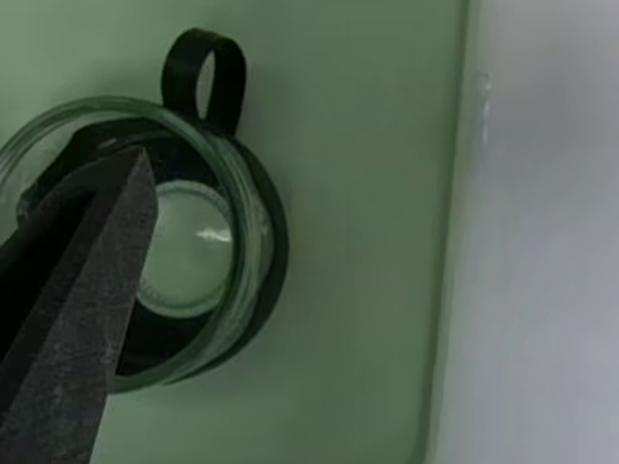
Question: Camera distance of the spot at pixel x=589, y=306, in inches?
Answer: 11in

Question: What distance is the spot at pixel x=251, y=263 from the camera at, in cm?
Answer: 30cm

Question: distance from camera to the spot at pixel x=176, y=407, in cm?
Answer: 32cm

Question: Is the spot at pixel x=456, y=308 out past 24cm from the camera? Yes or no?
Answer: Yes

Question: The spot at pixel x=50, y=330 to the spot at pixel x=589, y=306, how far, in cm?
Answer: 22cm

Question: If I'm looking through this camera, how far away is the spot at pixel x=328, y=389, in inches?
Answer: 12in

